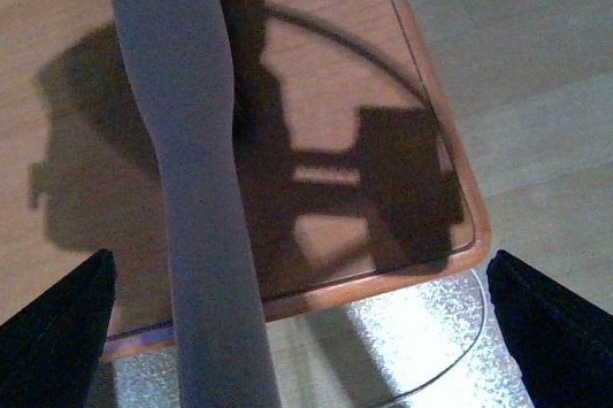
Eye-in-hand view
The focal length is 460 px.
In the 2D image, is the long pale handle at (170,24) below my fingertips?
No.
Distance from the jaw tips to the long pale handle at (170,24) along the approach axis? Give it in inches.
3.2 inches.
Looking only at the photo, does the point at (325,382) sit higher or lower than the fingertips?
Lower.
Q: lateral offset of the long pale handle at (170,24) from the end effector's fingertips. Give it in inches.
Left: 1.5 inches.
